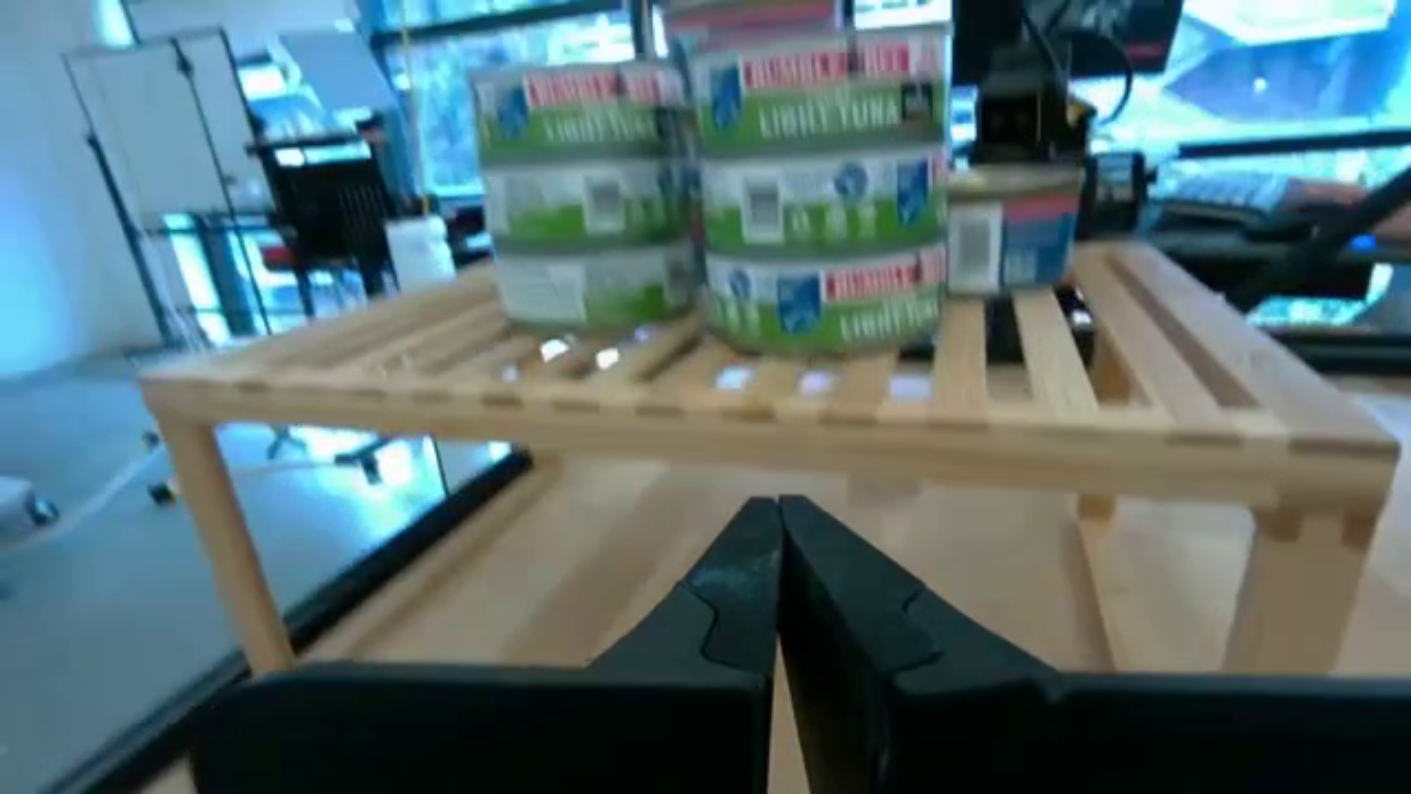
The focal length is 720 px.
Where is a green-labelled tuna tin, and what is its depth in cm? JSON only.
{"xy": [845, 305], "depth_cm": 23.8}
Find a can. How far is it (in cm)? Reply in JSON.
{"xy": [1010, 199], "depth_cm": 28.6}
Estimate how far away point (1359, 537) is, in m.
0.160
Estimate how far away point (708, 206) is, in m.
0.251
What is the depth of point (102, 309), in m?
3.665
